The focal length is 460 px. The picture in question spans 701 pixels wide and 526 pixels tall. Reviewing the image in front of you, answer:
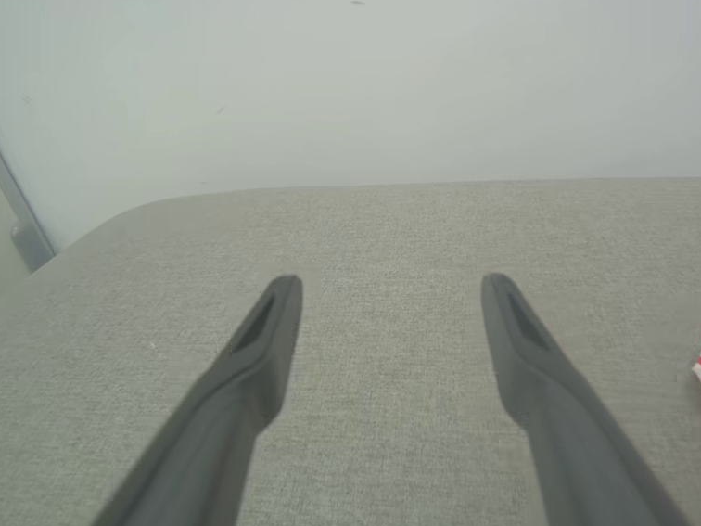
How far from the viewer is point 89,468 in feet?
0.777

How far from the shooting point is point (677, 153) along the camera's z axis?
564 mm

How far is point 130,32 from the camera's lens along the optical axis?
63.9cm

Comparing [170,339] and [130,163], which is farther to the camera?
[130,163]

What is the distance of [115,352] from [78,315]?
6.9 cm

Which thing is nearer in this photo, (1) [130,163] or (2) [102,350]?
(2) [102,350]

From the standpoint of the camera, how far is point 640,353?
0.740ft

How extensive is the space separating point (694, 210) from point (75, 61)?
2.590 feet

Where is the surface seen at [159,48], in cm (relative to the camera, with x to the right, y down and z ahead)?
(-25.7, -29.1, 64.3)

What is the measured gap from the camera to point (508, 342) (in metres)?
0.083

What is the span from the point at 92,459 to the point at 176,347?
0.075 meters

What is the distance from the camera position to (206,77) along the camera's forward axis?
2.139 ft

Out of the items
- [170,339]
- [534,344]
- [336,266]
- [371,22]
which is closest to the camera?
[534,344]

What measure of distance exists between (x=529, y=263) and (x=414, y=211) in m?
0.134

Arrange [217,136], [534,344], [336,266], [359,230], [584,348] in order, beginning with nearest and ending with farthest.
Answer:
[534,344], [584,348], [336,266], [359,230], [217,136]

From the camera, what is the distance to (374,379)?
0.806 feet

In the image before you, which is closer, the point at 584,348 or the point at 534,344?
the point at 534,344

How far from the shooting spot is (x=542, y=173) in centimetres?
61.7

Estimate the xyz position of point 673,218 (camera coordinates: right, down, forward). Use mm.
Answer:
(254, -35, 329)

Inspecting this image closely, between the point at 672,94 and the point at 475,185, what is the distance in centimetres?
32.1

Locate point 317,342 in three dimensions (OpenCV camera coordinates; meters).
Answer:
(-0.019, 0.047, 0.276)

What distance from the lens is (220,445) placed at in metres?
0.070

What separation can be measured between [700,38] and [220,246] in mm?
590
